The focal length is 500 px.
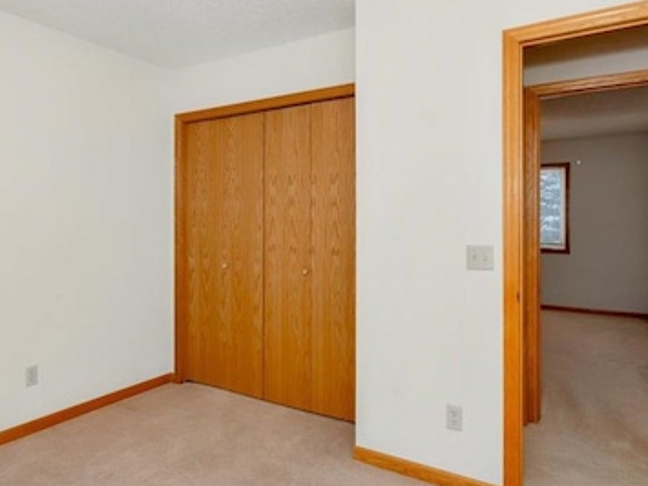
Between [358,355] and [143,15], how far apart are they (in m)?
2.22

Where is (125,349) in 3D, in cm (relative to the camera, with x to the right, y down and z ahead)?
(-142, 75, 344)

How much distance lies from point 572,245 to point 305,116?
544 centimetres

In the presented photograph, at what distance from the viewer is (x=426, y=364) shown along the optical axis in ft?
8.11

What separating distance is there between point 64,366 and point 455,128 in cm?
267

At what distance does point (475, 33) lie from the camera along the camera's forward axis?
7.55ft

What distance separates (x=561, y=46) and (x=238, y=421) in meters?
2.93

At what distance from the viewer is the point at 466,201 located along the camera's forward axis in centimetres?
234

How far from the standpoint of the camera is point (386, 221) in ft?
8.34

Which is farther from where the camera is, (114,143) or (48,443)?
(114,143)

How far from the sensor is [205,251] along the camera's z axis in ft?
12.2

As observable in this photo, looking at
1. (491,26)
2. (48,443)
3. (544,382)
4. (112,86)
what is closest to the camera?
(491,26)

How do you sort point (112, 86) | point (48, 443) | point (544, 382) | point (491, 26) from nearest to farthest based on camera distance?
point (491, 26), point (48, 443), point (112, 86), point (544, 382)

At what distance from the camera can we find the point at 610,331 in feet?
19.5

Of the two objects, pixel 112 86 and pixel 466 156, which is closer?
pixel 466 156

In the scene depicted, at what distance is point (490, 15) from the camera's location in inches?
89.5

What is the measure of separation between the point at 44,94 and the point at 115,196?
79 centimetres

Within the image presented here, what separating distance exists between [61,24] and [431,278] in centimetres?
257

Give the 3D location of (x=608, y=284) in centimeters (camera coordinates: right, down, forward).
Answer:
(372, 52, 698)

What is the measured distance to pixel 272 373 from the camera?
11.3ft

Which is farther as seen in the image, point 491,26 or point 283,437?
point 283,437

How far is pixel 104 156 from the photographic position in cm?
325

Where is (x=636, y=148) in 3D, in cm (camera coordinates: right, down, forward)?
(394, -122, 669)
